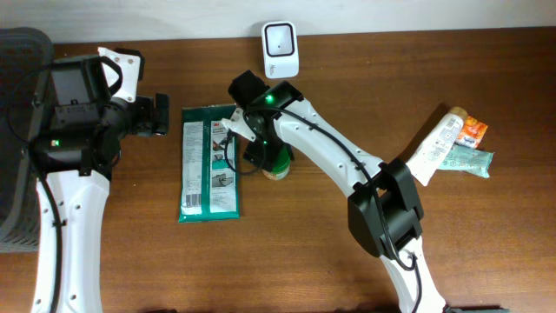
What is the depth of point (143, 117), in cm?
62.3
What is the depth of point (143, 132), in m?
0.63
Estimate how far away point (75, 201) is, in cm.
42.8
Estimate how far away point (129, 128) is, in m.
0.59
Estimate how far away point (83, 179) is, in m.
0.43
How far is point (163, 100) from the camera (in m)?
0.64
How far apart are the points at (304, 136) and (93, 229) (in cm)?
30.0
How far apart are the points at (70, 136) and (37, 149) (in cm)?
3.8
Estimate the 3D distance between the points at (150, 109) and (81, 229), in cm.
25.0
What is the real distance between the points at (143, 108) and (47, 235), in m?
0.26
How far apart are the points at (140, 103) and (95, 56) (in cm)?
11.8
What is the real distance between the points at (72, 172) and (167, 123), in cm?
22.7
